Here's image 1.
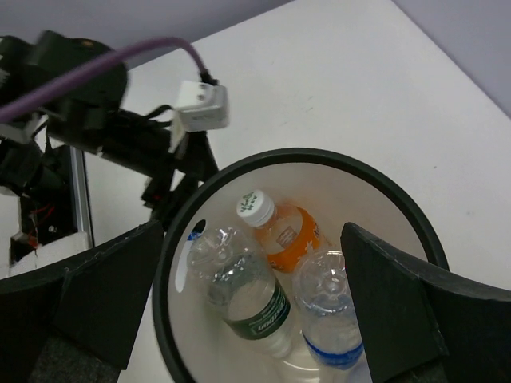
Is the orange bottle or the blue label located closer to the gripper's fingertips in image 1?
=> orange bottle
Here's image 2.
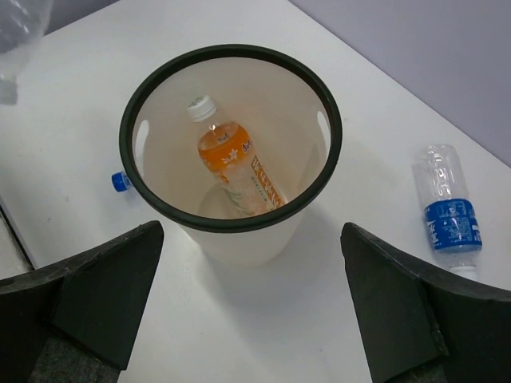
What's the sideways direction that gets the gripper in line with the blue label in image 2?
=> right
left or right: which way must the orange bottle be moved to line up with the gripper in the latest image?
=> right
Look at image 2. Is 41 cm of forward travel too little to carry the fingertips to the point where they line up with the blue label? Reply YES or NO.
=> NO
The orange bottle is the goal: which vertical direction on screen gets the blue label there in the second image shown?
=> up
